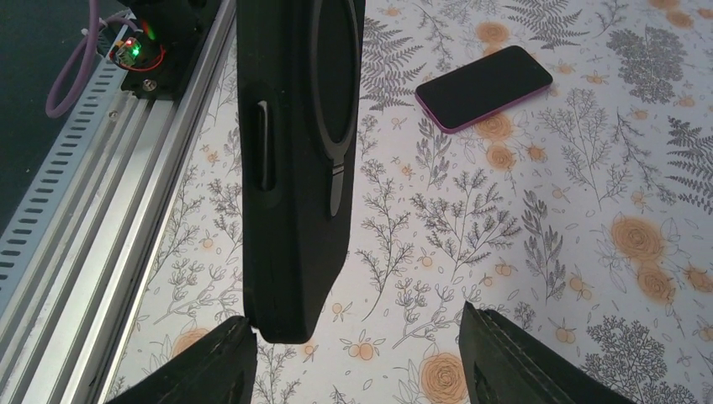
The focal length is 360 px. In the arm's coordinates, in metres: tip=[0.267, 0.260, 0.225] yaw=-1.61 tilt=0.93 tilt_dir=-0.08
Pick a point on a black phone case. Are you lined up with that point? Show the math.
Black phone case: at (300, 35)
Going straight down, the gripper lands at: (356, 373)
Gap right in the picture ≈ -0.016 m
Gap up in the picture ≈ 0.053 m
Picture right, in the arm's axes = (cos(yaw), sin(yaw)) = (cos(-1.61), sin(-1.61)) = (-0.039, -0.999)
Picture up, in the arm's axes = (-sin(yaw), cos(yaw)) = (0.999, -0.039)
Move = gap right × picture right + gap up × picture up = -0.016 × (-0.039, -0.999) + 0.053 × (0.999, -0.039) = (0.054, 0.014) m
New position = tip + move = (0.267, 0.260) + (0.054, 0.014) = (0.321, 0.274) m
Length of the move = √(0.054² + 0.014²) = 0.056 m
Lined up (within 0.02 m)? 0.056 ≥ 0.02, so no
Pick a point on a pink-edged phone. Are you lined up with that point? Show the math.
Pink-edged phone: at (473, 92)
Going straight down, the gripper lands at: (356, 373)
Gap right in the picture ≈ 0.127 m
Gap up in the picture ≈ 0.282 m
Picture right, in the arm's axes = (cos(yaw), sin(yaw)) = (cos(-1.61), sin(-1.61)) = (-0.039, -0.999)
Picture up, in the arm's axes = (-sin(yaw), cos(yaw)) = (0.999, -0.039)
Move = gap right × picture right + gap up × picture up = 0.127 × (-0.039, -0.999) + 0.282 × (0.999, -0.039) = (0.277, -0.138) m
New position = tip + move = (0.267, 0.260) + (0.277, -0.138) = (0.544, 0.122) m
Length of the move = √(0.277² + (-0.138)²) = 0.309 m
Lined up (within 0.02 m)? 0.309 ≥ 0.02, so no
